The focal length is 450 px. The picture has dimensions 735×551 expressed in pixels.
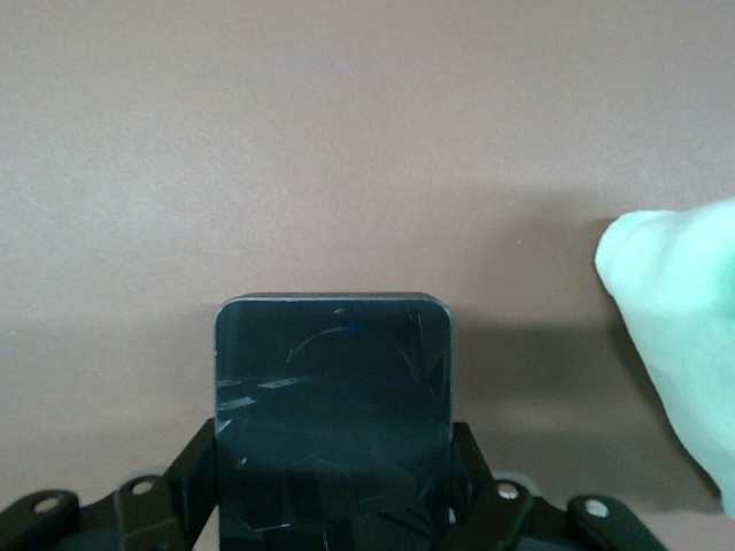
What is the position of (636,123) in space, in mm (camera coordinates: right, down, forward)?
(115, -66, 190)

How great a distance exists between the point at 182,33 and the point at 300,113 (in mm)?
56

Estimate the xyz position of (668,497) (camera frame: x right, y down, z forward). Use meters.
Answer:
(0.130, 0.096, 0.191)

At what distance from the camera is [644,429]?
190 mm

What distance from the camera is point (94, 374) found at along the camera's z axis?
0.174 m

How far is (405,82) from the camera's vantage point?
0.183 m

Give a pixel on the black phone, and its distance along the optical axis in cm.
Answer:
(334,392), 13.3 cm

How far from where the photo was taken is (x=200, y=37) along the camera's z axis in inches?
6.96

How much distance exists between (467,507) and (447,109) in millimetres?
147

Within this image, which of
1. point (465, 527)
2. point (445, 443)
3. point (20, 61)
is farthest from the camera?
point (20, 61)

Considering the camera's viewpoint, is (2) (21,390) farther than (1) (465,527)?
Yes

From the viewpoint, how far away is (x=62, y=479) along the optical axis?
174 millimetres

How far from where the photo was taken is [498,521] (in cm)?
9.8

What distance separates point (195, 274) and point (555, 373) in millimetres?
154

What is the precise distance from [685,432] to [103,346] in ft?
0.736

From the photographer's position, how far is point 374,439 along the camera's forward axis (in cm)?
13.3

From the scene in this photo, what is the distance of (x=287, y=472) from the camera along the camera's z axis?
133mm

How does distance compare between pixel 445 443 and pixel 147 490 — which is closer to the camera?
pixel 147 490
